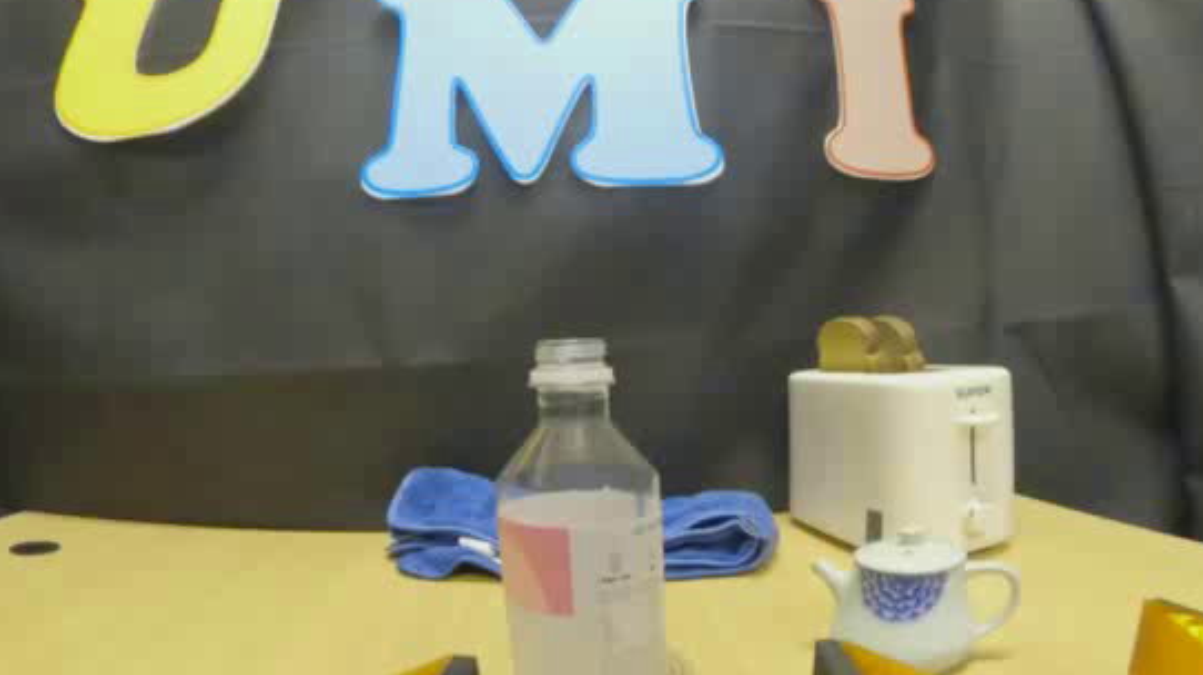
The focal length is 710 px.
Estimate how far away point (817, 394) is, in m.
0.641
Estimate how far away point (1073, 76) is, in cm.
74.8
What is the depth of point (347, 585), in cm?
52.6
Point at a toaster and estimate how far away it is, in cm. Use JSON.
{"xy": [902, 436], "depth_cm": 53.4}
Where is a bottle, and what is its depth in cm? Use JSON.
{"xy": [575, 520], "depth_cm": 24.4}
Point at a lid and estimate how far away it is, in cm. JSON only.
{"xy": [902, 553], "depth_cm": 34.5}
